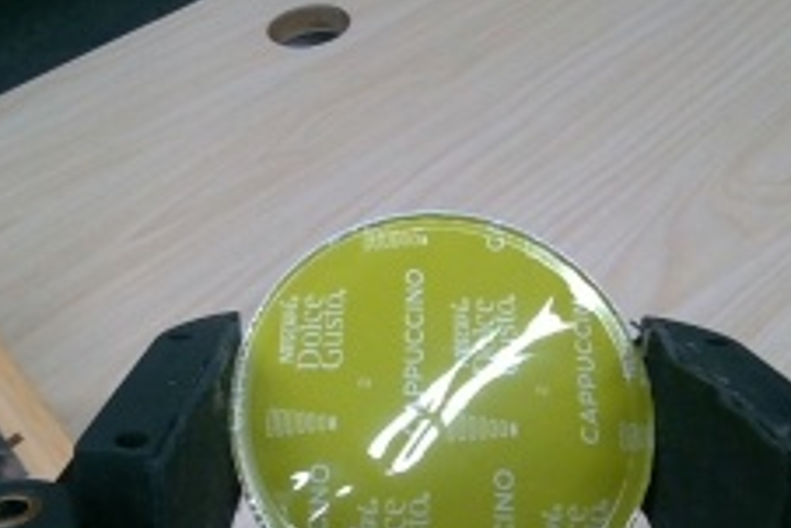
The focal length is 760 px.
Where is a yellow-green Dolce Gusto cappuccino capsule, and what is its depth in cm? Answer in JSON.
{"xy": [442, 403], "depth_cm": 8.5}
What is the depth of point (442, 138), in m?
0.36
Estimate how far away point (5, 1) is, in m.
1.94
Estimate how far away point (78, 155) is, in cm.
38.6
